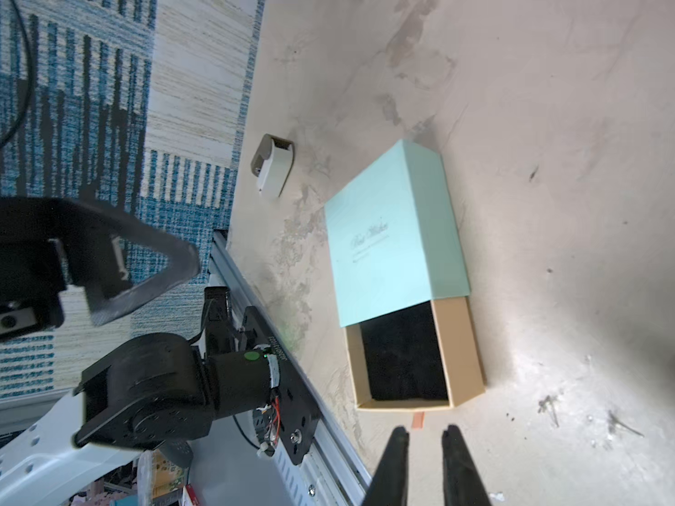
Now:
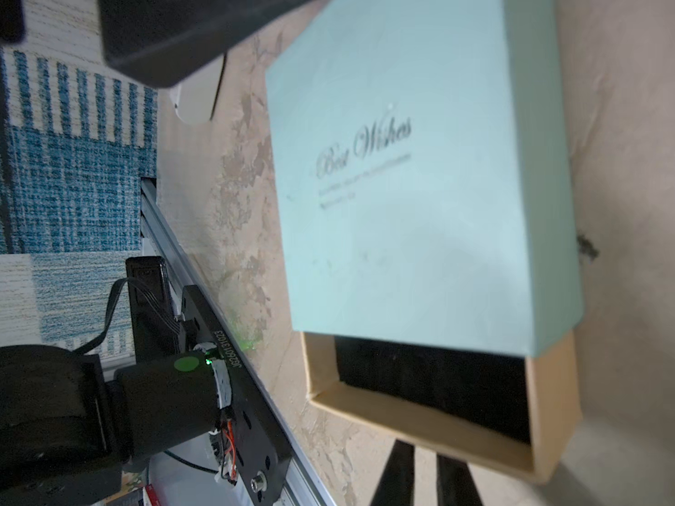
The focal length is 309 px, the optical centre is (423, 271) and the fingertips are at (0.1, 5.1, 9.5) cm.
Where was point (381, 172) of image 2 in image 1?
[378, 243]
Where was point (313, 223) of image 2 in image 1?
[350, 270]
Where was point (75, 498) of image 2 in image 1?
[187, 434]
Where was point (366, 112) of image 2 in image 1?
[371, 215]
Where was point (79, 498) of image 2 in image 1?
[189, 434]
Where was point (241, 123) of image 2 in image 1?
[300, 201]
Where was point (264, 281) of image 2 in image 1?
[308, 298]
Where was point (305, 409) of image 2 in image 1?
[331, 378]
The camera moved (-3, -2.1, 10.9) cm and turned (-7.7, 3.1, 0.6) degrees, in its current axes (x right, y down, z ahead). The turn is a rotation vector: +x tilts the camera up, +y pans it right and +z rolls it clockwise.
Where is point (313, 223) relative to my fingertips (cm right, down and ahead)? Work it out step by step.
Match in image 1: (350, 270)
Lens distortion: small, but non-square pixels can throw off triangulation
Estimated depth ≈ 9.9 cm
Right of the camera = (x − centre x) × depth / focal length = (313 − 423) × 9.9 / 309 = -3.5 cm
Down from the camera = (y − centre y) × depth / focal length = (223 − 271) × 9.9 / 309 = -1.5 cm
From the fingertips = (right, down, depth) − fingertips = (-3.5, -1.5, 9.9) − (0.1, 5.1, 9.5) = (-3.6, -6.6, 0.4) cm
Between the fingers? no
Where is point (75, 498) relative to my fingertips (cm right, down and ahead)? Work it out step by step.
Match in image 1: (187, 434)
Lens distortion: small
Without the rotation = (187, 434) rotated by (7.7, -3.1, -0.6) degrees = (176, 392)
Shift in y = 392 − 498 = -106 px
Pixels from centre = 392 − 271 = 121 px
Depth = (focal length × move down − pixels from centre × move ahead) / shift = (309 × (-2.1) − 121 × 10.9) / (-106) = (-648.9 − 1318.9) / (-106) = -1967.8 / (-106) = 18.6 cm
Right of the camera ≈ -21.1 cm
Down from the camera ≈ 12.8 cm
From the fingertips = (right, down, depth) − fingertips = (-21.1, 12.8, 18.6) − (0.1, 5.1, 9.5) = (-21.2, 7.7, 9.1) cm
Between the fingers? no
